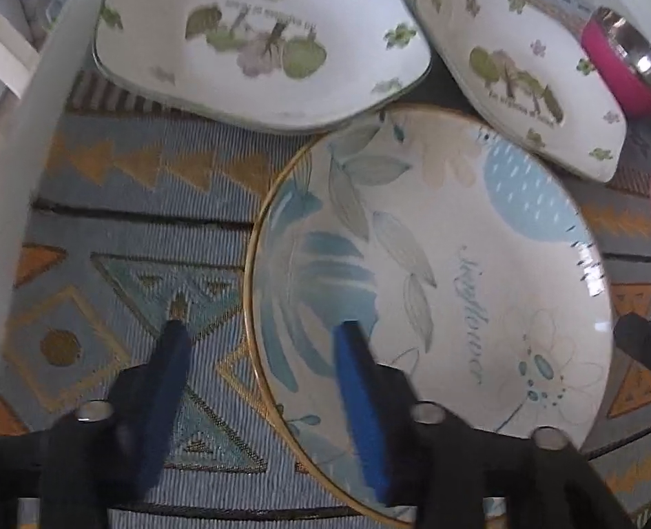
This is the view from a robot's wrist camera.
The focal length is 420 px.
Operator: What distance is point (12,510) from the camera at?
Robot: Depth: 5.7 centimeters.
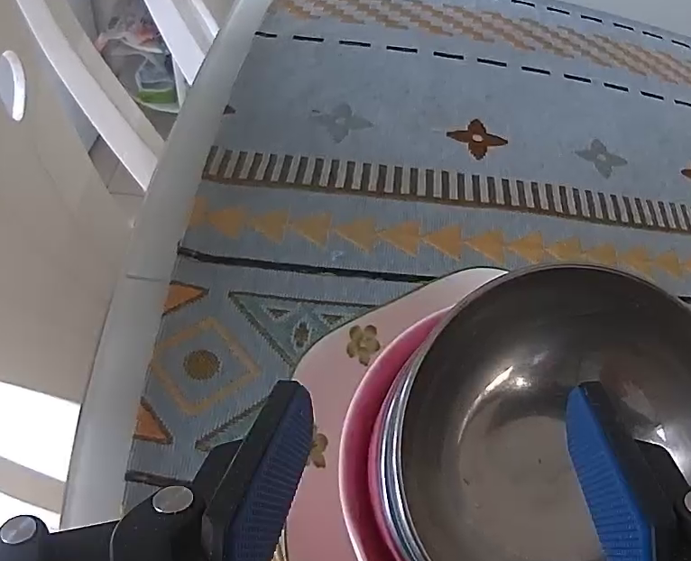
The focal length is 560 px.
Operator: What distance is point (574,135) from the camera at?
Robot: Depth: 39.5 centimeters.
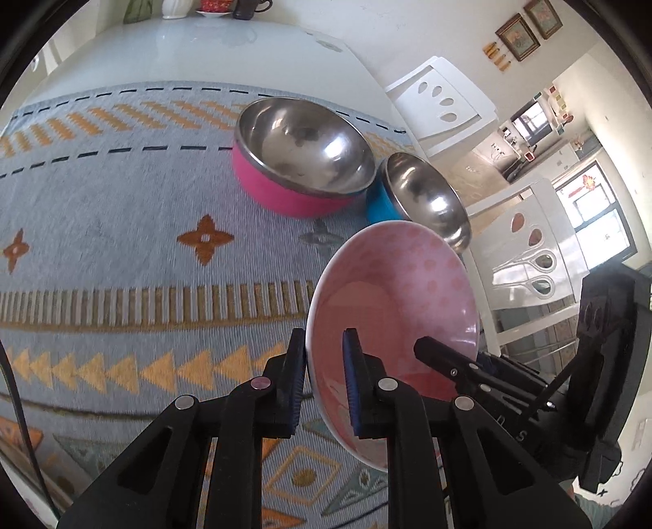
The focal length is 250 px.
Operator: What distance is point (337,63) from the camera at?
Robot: Depth: 44.8 centimeters.
